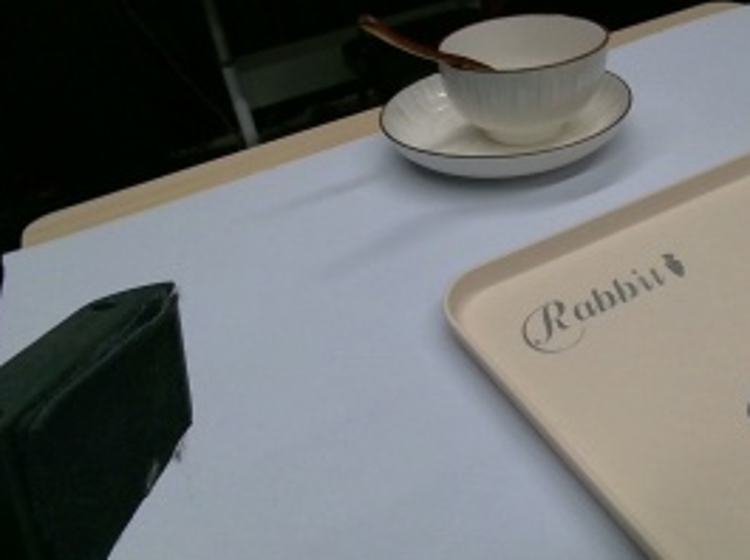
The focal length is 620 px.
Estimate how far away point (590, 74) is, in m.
0.39
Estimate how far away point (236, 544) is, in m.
0.23
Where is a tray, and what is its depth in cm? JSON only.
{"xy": [609, 321], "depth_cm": 29.6}
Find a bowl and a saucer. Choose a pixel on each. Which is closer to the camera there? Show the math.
Bowl: pixel (516, 100), depth ≈ 39.0 cm
Saucer: pixel (428, 131), depth ≈ 47.2 cm
Comparison: 39.0 < 47.2
Answer: bowl
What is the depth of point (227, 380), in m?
0.30
